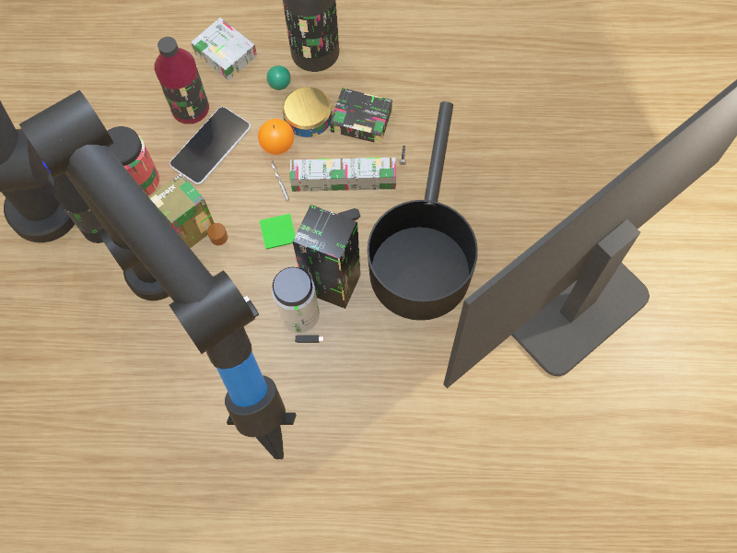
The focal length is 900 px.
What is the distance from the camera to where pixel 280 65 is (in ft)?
5.16

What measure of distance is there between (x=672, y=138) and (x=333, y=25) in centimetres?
71.1

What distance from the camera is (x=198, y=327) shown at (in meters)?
1.03

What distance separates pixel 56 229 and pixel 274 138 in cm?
38.6

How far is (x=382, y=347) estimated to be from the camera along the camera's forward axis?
4.652 ft

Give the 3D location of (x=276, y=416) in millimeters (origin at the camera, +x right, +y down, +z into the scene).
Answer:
(-118, 180, 1154)

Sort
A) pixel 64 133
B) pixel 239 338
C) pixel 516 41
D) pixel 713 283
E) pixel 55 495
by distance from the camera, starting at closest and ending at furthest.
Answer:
1. pixel 64 133
2. pixel 239 338
3. pixel 55 495
4. pixel 713 283
5. pixel 516 41

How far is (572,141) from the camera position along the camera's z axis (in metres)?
1.55

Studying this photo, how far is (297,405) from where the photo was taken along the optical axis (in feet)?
4.55

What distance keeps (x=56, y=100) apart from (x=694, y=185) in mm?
1119

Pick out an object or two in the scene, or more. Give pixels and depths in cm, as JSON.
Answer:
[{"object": "phone", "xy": [210, 146], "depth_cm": 154.7}, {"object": "pot", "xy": [423, 246], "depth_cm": 147.6}, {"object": "box", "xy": [329, 253], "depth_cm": 125.4}]

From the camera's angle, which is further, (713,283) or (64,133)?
(713,283)

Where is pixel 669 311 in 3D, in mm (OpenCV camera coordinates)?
(481, 55, 1434)

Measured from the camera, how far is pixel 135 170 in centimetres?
143.3

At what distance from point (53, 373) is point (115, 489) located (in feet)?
0.70

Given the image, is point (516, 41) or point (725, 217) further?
point (516, 41)

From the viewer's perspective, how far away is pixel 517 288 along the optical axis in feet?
3.41

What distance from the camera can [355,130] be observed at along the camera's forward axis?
5.030 feet
